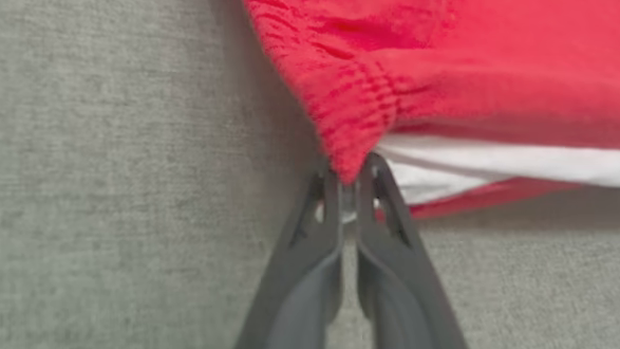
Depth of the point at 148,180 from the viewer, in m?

About 0.129 metres from the camera.

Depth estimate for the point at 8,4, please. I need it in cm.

Depth: 13.3 centimetres.

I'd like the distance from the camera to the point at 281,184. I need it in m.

0.144 metres, roughly.

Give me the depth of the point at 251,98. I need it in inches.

The camera is 6.0 inches from the point at 251,98.

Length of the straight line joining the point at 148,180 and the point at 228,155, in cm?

About 2.2 centimetres, straight-line.

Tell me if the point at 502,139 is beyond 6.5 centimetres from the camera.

yes

